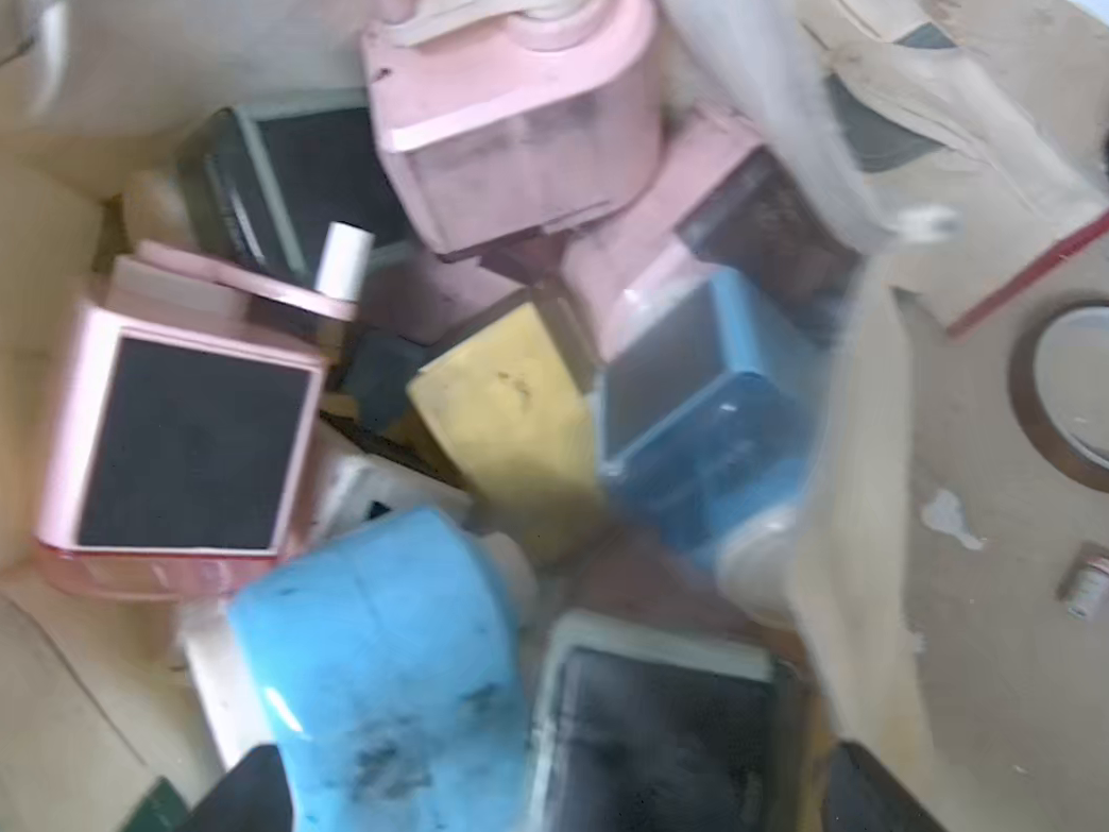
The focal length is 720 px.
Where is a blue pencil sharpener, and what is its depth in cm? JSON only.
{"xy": [710, 393], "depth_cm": 17.9}
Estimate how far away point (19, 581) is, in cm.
15.9
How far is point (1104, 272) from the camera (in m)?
0.384
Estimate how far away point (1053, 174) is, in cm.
39.1
